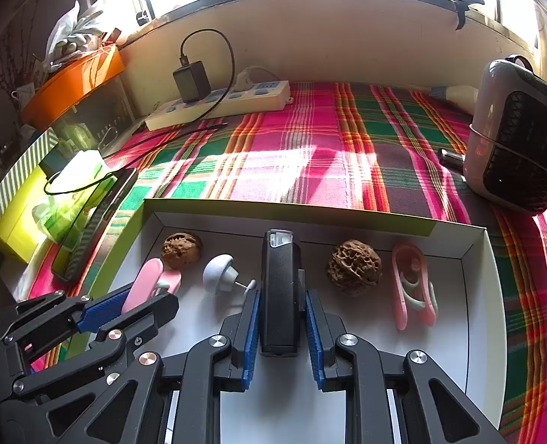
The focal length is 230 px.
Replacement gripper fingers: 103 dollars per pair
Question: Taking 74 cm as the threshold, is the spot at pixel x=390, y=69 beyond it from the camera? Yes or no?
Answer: no

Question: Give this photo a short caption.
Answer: Robot gripper reaching into a shallow box

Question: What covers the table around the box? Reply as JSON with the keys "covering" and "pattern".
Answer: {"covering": "tablecloth", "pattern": "multicoloured plaid"}

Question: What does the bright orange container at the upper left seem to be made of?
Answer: It seems to be made of plastic.

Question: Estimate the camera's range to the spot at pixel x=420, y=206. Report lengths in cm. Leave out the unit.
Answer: 15.6

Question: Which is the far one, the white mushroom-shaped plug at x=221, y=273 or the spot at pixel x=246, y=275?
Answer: spot at pixel x=246, y=275

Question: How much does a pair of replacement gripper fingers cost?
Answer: A pair of replacement gripper fingers costs 103 dollars.

